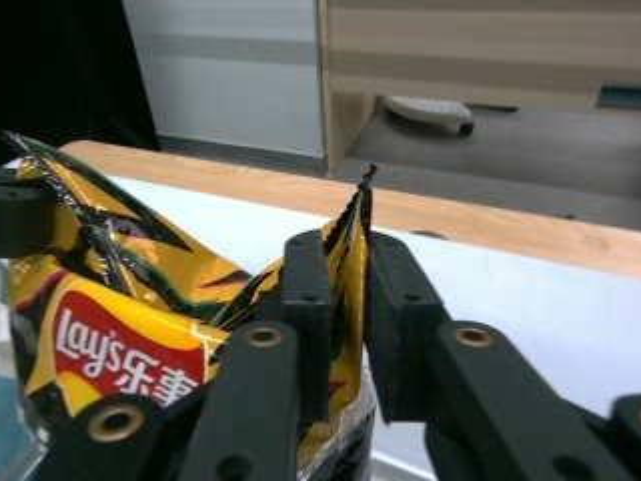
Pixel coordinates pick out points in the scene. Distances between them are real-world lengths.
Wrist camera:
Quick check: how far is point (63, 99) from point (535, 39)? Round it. 1.4 m
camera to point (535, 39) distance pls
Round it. 1.2 m
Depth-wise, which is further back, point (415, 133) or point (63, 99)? Point (415, 133)
